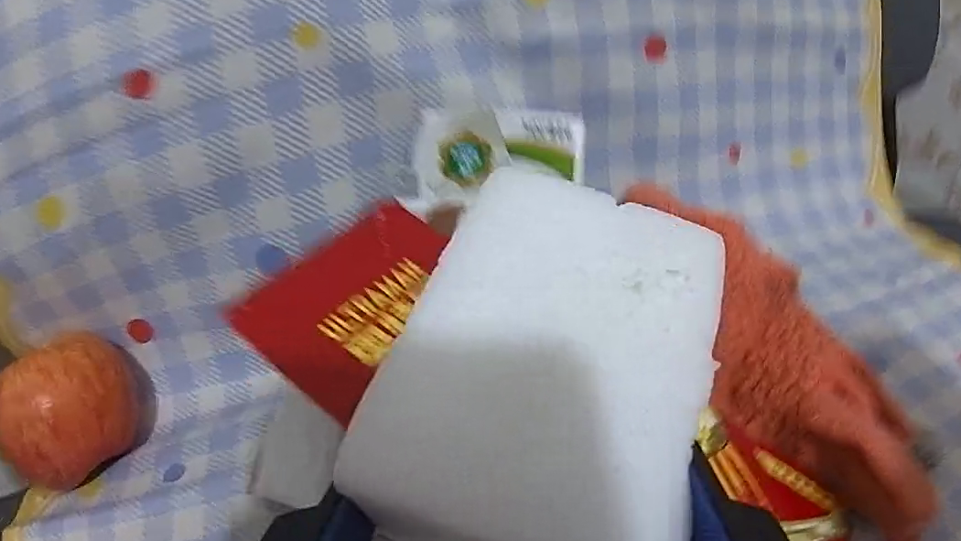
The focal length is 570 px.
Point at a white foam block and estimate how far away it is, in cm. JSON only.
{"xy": [538, 392], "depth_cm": 10.8}
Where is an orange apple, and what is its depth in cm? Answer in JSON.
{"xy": [62, 410], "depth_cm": 17.6}
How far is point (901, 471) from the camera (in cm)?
13.6
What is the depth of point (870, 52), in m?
0.317
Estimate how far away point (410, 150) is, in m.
0.237
